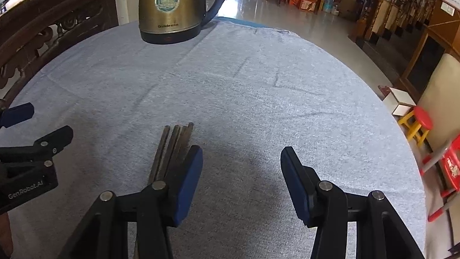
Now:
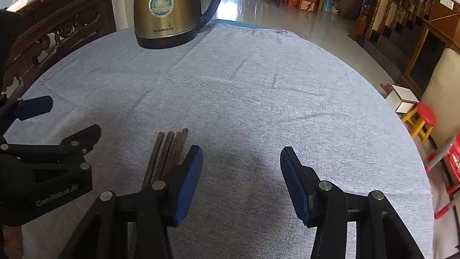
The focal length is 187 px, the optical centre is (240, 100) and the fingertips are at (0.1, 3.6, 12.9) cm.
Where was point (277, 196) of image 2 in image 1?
[278, 189]
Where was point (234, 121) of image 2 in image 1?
[238, 117]
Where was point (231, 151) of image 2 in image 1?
[235, 145]
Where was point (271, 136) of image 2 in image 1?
[273, 132]
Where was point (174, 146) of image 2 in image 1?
[180, 140]
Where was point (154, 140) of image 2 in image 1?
[160, 133]
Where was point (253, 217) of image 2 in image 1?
[256, 208]
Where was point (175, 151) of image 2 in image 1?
[181, 144]
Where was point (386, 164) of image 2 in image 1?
[380, 162]
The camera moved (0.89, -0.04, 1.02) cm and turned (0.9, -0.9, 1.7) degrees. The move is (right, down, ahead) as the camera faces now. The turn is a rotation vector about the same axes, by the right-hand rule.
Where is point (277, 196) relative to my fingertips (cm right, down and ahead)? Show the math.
In image 1: (278, 189)
Lens distortion: too large to triangulate
Estimated depth ~ 16.4 cm
Right of the camera ~ 3.7 cm
Down from the camera ~ 9.4 cm
Offset = (right, down, depth) - fingertips = (3.7, 9.4, 16.4) - (0.1, 3.6, 12.9) = (3.6, 5.8, 3.5) cm
If I closed now, would that point be between the fingertips? no
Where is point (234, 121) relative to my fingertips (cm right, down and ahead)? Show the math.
In image 1: (238, 117)
Lens distortion: small
Corrected for the turn = (238, 117) rotated by (-0.9, 0.9, -1.7) degrees = (241, 120)
Disparity in x = 241 - 234 = 7 px, too small to triangulate
Estimated depth ~ 23.3 cm
Right of the camera = (x - centre x) * depth / focal length = (234 - 240) * 23.3 / 187 = -0.7 cm
Down from the camera = (y - centre y) * depth / focal length = (121 - 100) * 23.3 / 187 = 2.6 cm
Offset = (right, down, depth) - fingertips = (-0.7, 2.6, 23.3) - (0.1, 3.6, 12.9) = (-0.8, -1.0, 10.4) cm
If I closed now, would that point be between the fingertips? no
